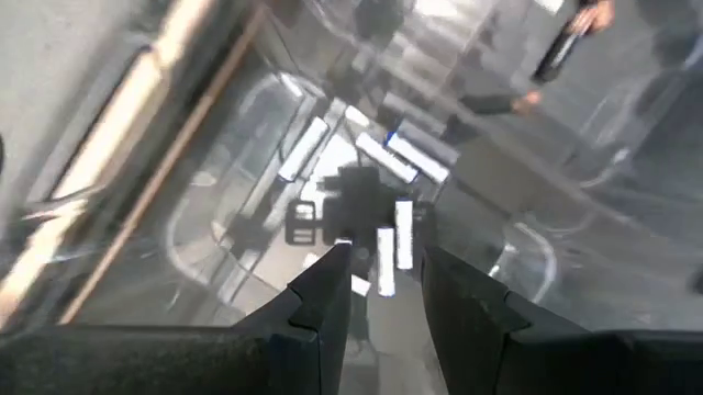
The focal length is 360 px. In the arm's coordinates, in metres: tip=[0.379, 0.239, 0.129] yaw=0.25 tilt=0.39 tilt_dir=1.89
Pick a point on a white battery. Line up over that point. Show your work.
White battery: at (385, 232)
Going straight down, the gripper lands at: (378, 240)
Gap right in the picture ≈ 0.004 m
Gap up in the picture ≈ 0.005 m
Picture right, in the arm's axes = (cos(yaw), sin(yaw)) = (cos(0.25), sin(0.25)) = (0.969, 0.247)
Picture up, in the arm's axes = (-sin(yaw), cos(yaw)) = (-0.247, 0.969)
Move = gap right * picture right + gap up * picture up = 0.004 * (0.969, 0.247) + 0.005 * (-0.247, 0.969) = (0.003, 0.006) m
Target = tip + move = (0.379, 0.239) + (0.003, 0.006) = (0.382, 0.245) m
Distance to move = sqrt(0.003^2 + 0.006^2) = 0.007 m
Lined up already (within 0.02 m)? 0.007 < 0.02, so yes
